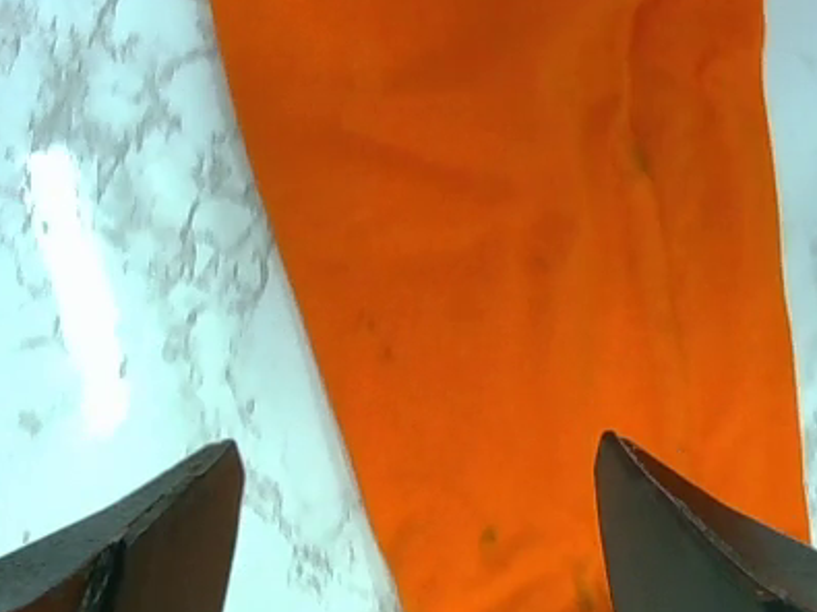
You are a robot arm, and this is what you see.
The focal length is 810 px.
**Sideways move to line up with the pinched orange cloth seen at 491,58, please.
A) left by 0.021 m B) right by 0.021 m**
B)

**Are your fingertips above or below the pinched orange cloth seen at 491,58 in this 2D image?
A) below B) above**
A)

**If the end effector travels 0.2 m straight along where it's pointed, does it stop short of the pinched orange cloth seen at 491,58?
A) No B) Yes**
A)

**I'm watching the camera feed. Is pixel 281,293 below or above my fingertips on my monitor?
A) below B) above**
B)

